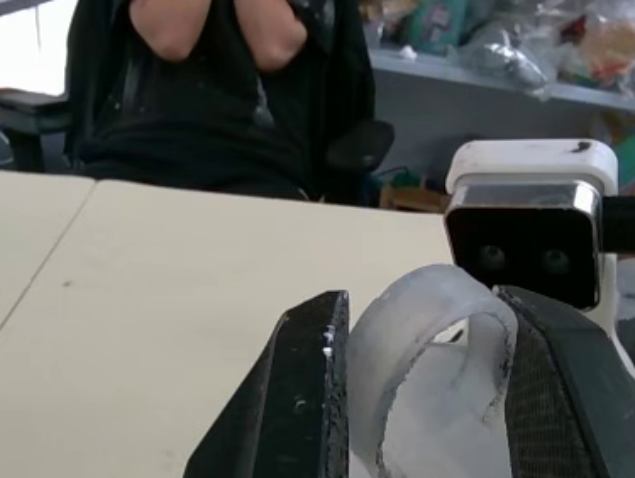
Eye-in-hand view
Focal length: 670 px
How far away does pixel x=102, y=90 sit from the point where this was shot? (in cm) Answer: 116.3 centimetres
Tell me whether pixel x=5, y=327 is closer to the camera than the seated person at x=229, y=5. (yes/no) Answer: yes
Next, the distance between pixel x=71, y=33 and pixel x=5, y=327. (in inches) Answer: 34.4 inches
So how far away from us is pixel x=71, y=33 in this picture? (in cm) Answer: 117.9 centimetres
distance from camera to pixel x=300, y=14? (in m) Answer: 1.140 metres
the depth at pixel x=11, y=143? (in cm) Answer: 115.4 centimetres
